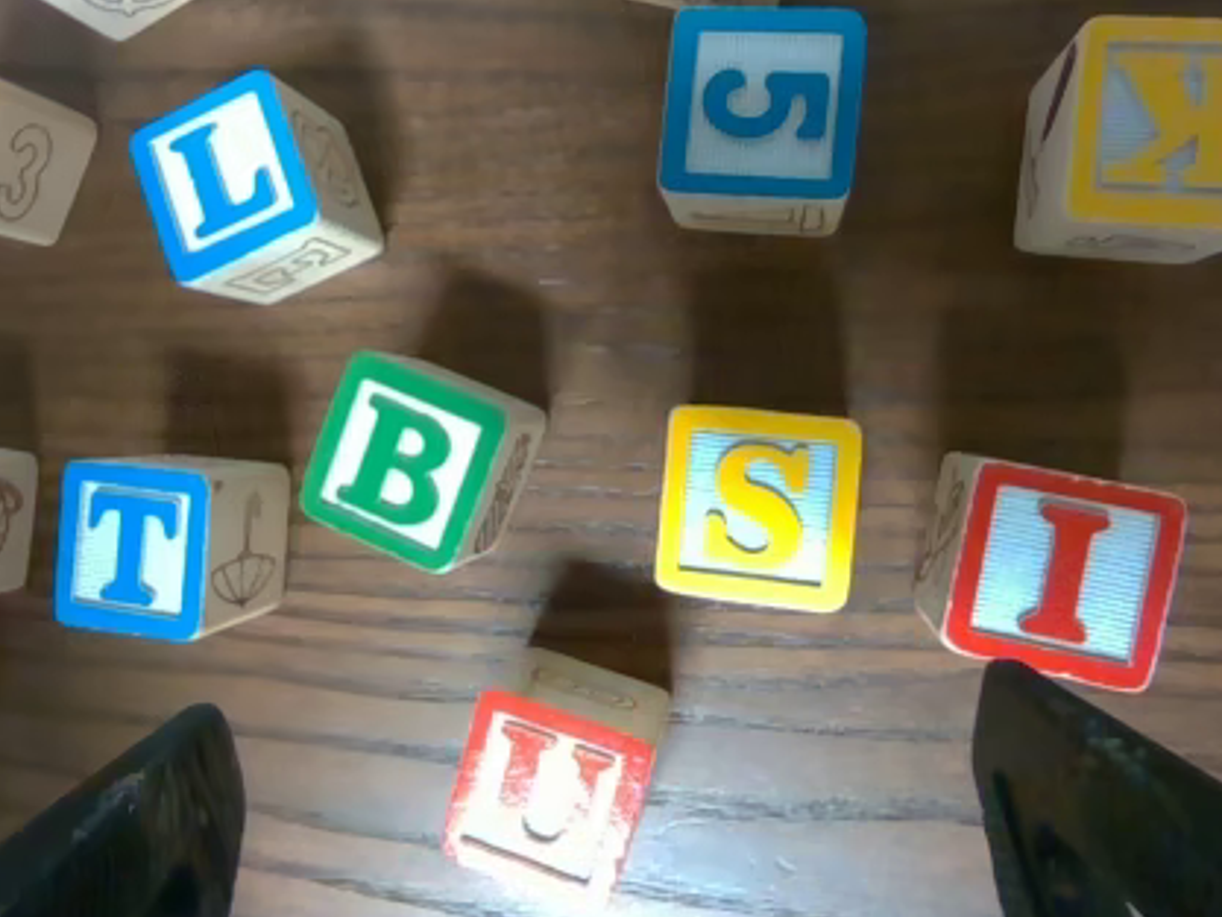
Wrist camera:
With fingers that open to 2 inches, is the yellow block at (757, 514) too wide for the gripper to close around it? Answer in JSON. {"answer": false}
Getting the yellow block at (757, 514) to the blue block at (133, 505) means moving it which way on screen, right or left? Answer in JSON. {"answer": "left"}
